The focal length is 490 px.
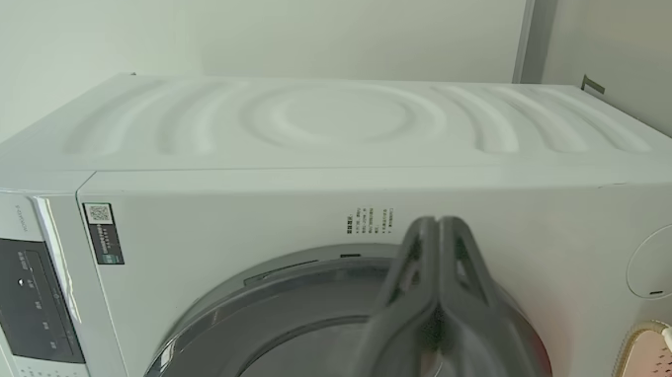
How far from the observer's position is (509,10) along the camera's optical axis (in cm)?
74.4

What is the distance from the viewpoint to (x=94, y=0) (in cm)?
75.5

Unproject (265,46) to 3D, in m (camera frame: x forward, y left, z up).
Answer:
(0.779, 0.106, 0.219)

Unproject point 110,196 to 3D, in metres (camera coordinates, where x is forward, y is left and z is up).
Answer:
(0.348, 0.146, -0.005)

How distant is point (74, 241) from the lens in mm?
363

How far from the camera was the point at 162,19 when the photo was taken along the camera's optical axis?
758 millimetres

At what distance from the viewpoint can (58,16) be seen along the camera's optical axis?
766 millimetres

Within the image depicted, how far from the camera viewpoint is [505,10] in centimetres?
74.3

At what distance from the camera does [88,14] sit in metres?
0.76

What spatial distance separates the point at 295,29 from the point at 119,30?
0.829 ft

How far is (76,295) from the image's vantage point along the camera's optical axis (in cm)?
38.0

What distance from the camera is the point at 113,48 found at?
2.545 ft

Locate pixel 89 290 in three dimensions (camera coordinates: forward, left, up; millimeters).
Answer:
(376, 172, -72)
